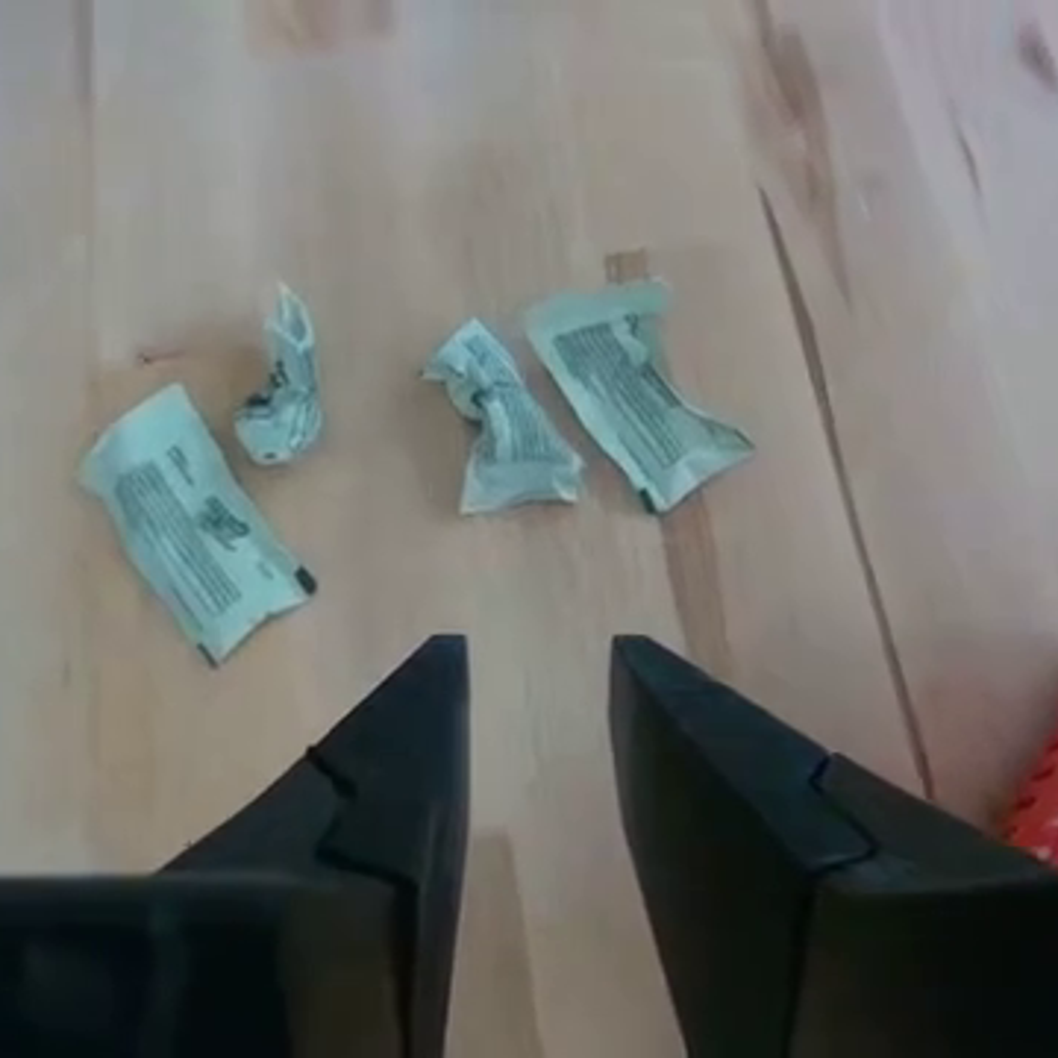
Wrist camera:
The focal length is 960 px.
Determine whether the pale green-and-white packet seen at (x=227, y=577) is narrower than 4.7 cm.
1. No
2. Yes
2.
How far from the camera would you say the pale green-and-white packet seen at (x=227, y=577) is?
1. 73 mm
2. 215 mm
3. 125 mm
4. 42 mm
2.
